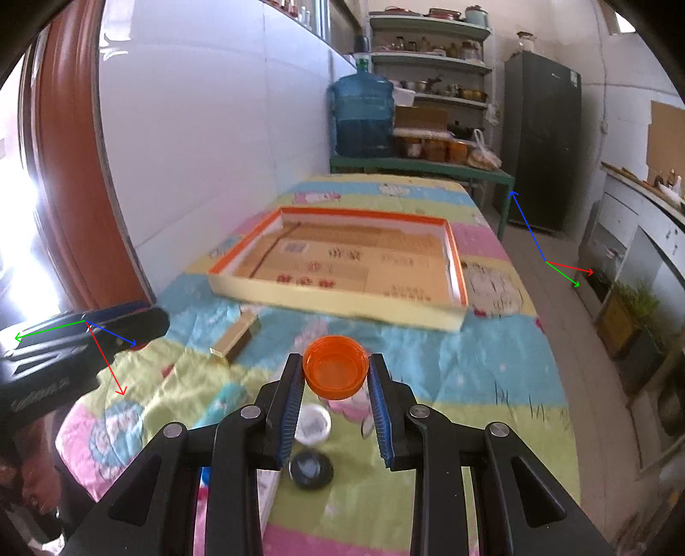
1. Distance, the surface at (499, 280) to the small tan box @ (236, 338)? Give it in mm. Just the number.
338
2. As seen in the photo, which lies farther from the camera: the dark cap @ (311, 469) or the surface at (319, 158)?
surface at (319, 158)
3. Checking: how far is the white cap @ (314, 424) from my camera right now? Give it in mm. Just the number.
178
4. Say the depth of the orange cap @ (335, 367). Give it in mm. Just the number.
121
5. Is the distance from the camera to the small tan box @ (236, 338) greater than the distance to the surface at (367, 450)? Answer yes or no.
yes
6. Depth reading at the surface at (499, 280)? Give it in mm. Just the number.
319
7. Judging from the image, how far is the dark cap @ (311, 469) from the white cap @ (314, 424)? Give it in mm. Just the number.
38
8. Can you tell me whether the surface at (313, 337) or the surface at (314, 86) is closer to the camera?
surface at (313, 337)
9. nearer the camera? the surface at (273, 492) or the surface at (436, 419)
surface at (436, 419)
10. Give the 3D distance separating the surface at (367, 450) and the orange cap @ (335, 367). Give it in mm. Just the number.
94
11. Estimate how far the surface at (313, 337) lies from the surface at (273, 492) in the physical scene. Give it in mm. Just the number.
137
